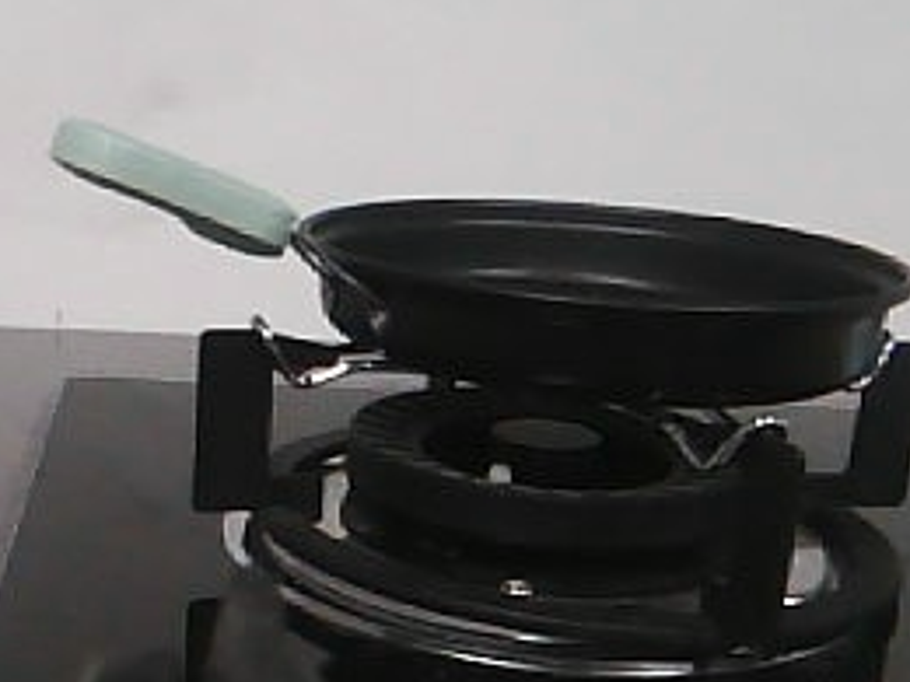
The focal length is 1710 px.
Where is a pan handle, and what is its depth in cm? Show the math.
Location: (236, 215)
Edge pixels: (53, 139), (290, 236)
Size in pixels = √((290 - 53)² + (236 - 139)²) = 256 px
True size ≈ 6.2 cm
Depth = focal length · true size / size in pixels = 1710 · 6.2 / 256 = 41.4 cm
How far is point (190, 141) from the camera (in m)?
0.724
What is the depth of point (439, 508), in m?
0.436
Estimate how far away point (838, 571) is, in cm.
45.8
